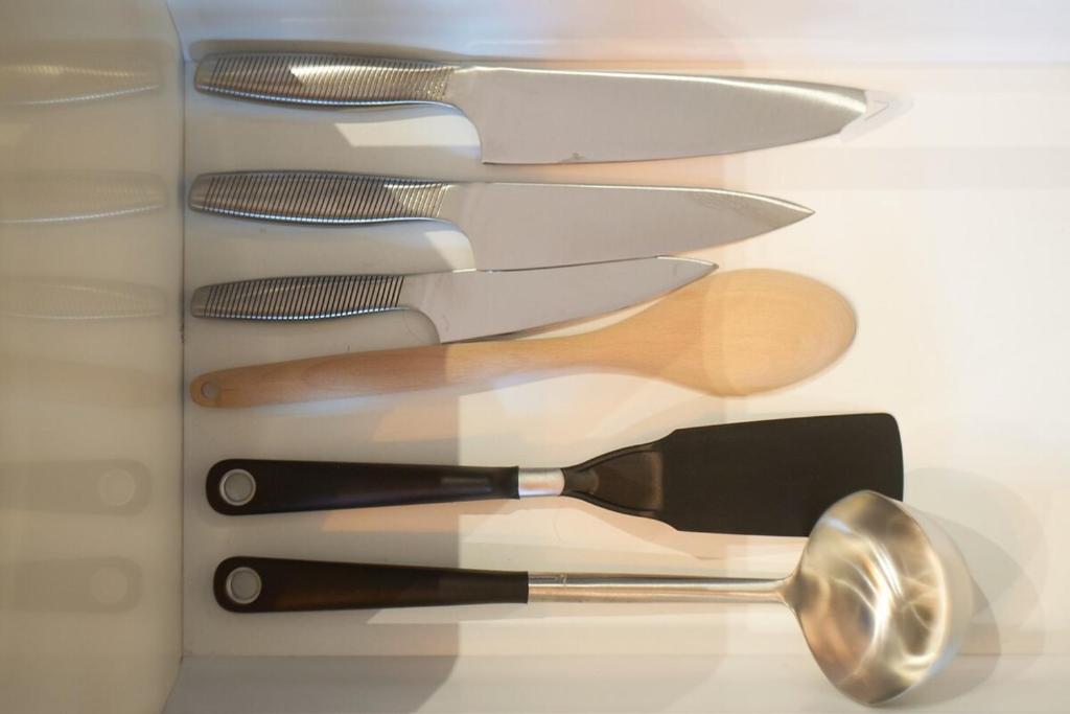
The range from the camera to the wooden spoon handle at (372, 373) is 68.7 cm.
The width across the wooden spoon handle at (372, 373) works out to 1.8 cm.
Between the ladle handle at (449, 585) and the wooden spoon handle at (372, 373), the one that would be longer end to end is the ladle handle.
